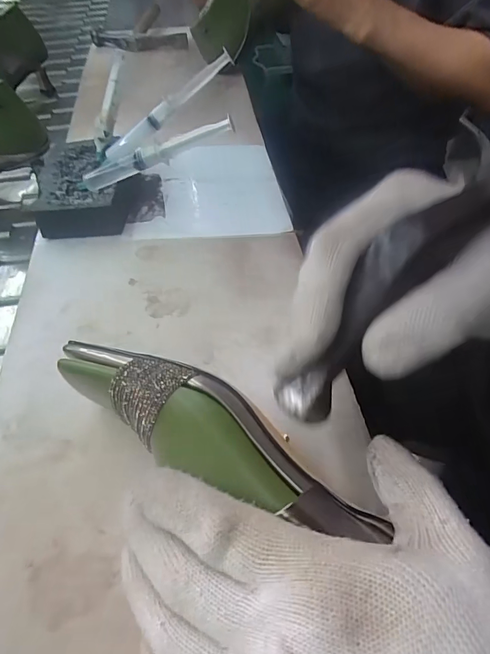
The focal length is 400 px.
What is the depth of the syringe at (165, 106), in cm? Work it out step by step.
Edge pixels: (101, 166), (230, 55)
Real size ≈ 15.7 cm
Size in pixels = √((230 − 101)² + (166 − 55)²) = 170 px
Distance = focal length × real size / size in pixels = 400 × 15.7 / 170 = 36.9 cm
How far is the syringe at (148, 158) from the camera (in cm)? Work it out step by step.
Edge pixels: (80, 186), (232, 120)
Real size ≈ 14.9 cm
Size in pixels = √((232 − 80)² + (186 − 120)²) = 166 px
Distance = focal length × real size / size in pixels = 400 × 14.9 / 166 = 35.9 cm
